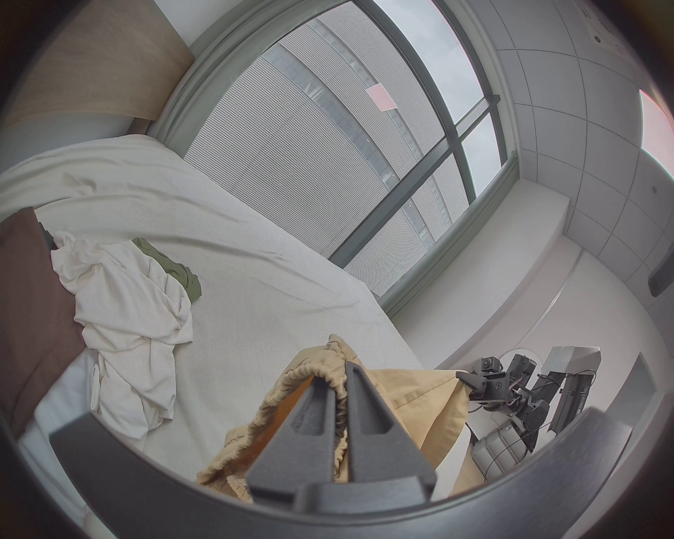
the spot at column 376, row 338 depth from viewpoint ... 0.850 m
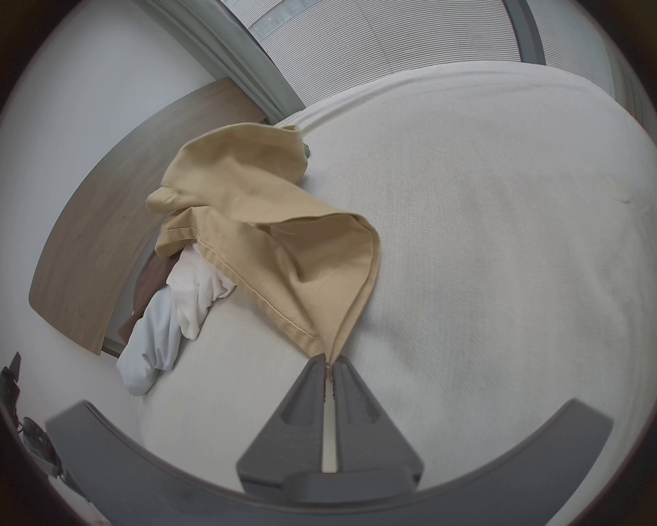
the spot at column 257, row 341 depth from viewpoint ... 0.126 m
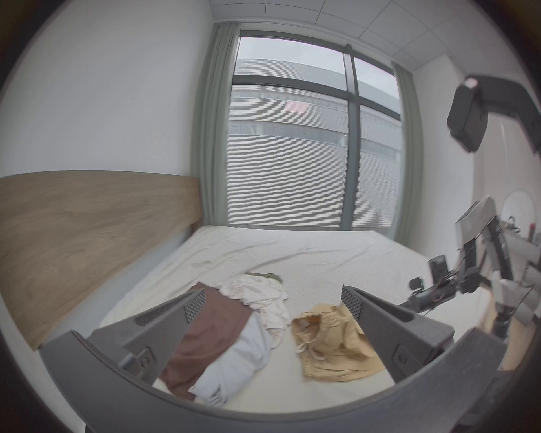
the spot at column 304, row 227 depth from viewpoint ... 1.638 m
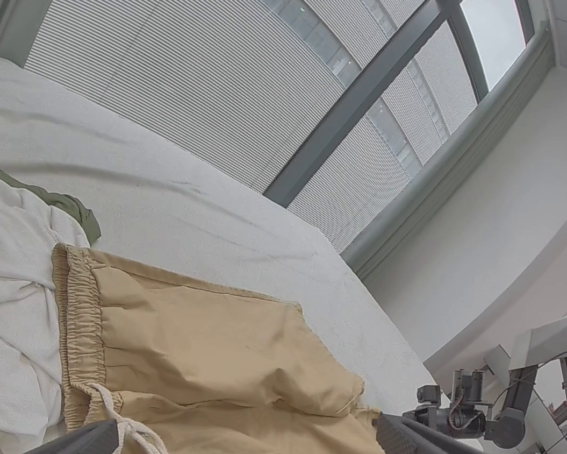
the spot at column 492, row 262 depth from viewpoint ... 1.692 m
